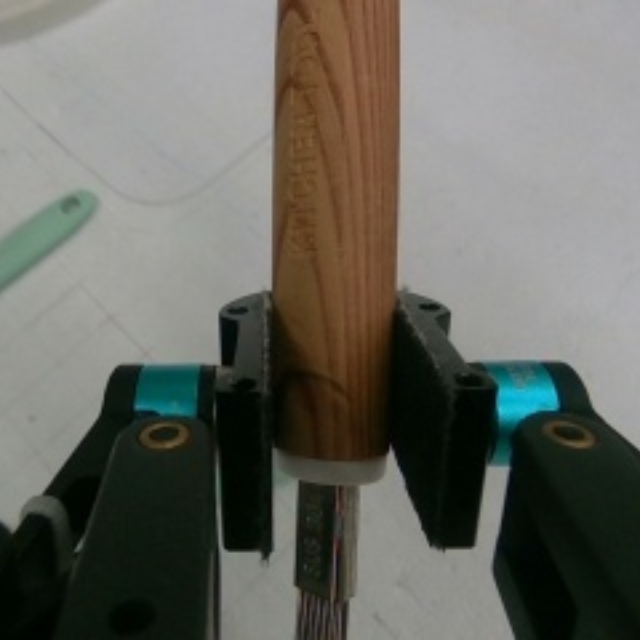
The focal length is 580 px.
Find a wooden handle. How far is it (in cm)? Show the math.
Pixel: (337, 33)
Edge pixels: (272, 229), (395, 231)
Span in pixels = sqrt((395 - 272)^2 + (231 - 229)^2) = 123 px
True span: about 2.0 cm
Depth = focal length * true span / span in pixels = 580 * 2.0 / 123 = 9.4 cm
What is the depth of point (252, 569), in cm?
17.1
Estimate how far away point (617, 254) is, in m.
0.196
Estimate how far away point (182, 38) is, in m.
0.250
